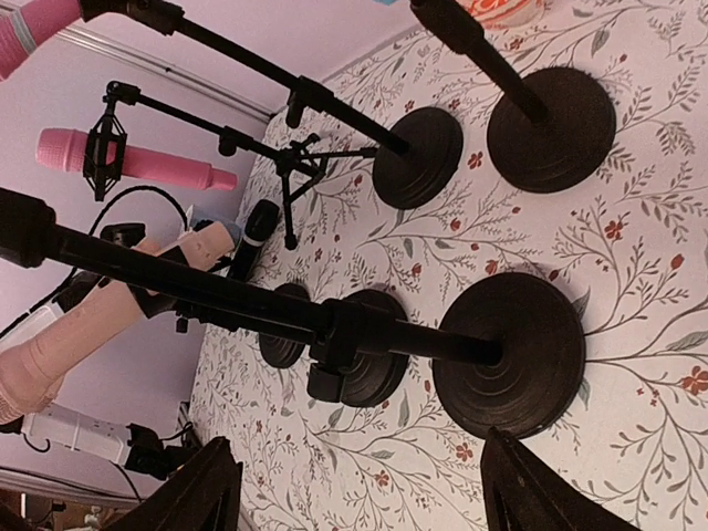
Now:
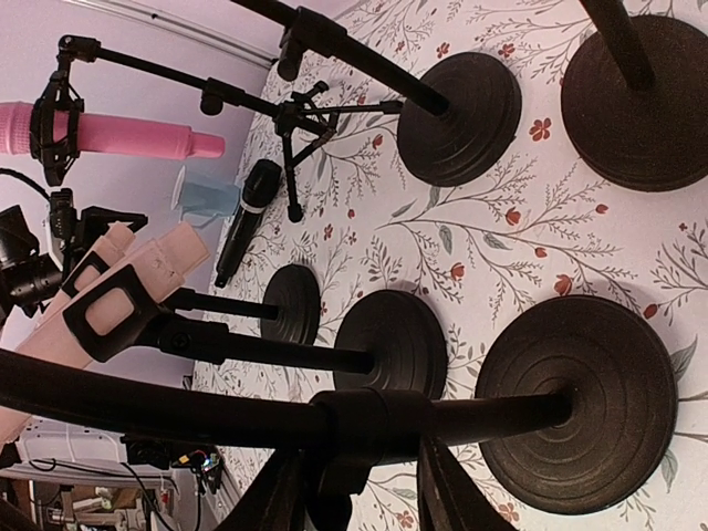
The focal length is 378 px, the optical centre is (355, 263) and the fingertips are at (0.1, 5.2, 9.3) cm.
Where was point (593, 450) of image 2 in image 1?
[521, 380]
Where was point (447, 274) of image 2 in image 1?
[409, 273]
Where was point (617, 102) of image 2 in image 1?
[523, 133]
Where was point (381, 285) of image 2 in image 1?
[360, 289]
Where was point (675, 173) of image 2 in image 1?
[566, 177]
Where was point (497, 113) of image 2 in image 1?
[443, 150]
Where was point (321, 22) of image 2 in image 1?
[315, 87]
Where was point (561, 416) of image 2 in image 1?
[495, 360]
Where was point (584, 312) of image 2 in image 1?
[506, 283]
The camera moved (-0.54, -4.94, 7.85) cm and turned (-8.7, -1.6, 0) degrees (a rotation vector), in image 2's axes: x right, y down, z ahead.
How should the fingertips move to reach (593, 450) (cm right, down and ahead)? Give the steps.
In image 1: (521, 380)
Lens distortion: too large to triangulate
Estimated depth ≈ 14.1 cm
Right of the camera ≈ 11.5 cm
Down from the camera ≈ 9.0 cm
From the fingertips = (right, down, depth) - fingertips = (11.5, 9.0, 14.1) - (0.1, 5.2, 9.3) = (11.4, 3.8, 4.8) cm
Between the fingers? no
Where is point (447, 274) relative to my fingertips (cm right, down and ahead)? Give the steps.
In image 1: (409, 273)
Lens distortion: small
With the camera's turn undone = (409, 273) rotated by (8.7, 1.6, 0) degrees = (420, 215)
Disparity in y = 215 - 274 = -59 px
Pixels from centre = 215 - 263 = -48 px
Depth = (focal length × move down - pixels from centre × move ahead) / disparity = (378 × (-4.94) - (-48) × 7.85) / (-59) = (-1867.32 - (-376.8)) / (-59) = -1490.52 / (-59) = 25.3 cm
Right of the camera ≈ 6.3 cm
Down from the camera ≈ 0.8 cm
From the fingertips = (right, down, depth) - fingertips = (6.3, 0.8, 25.3) - (0.1, 5.2, 9.3) = (6.2, -4.4, 16.0) cm
Between the fingers? no
